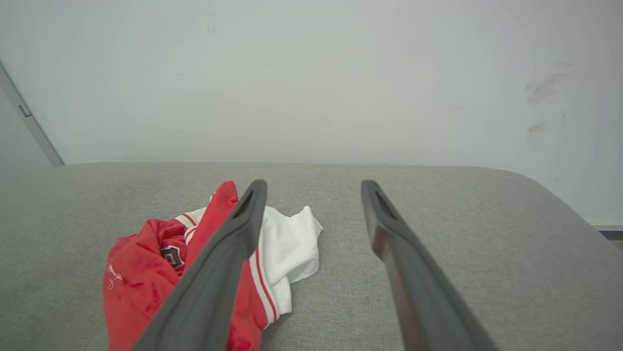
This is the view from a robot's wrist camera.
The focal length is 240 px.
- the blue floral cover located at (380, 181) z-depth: blue floral cover not found
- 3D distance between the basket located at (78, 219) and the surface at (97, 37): not in frame
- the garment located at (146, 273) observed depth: 19.2 cm
